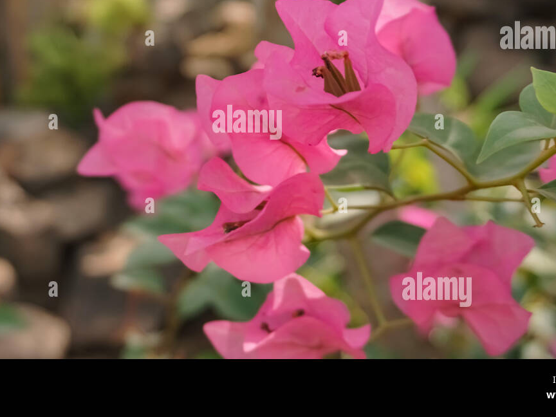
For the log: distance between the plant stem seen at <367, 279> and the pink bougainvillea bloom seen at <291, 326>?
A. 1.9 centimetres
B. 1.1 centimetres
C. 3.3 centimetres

C. 3.3 centimetres

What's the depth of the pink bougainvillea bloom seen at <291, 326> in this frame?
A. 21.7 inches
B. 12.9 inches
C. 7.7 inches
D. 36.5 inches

C. 7.7 inches

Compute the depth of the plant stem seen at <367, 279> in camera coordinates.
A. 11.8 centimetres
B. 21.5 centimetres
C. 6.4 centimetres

B. 21.5 centimetres

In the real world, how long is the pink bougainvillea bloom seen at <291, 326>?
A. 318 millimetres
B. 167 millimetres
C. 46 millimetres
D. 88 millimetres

C. 46 millimetres

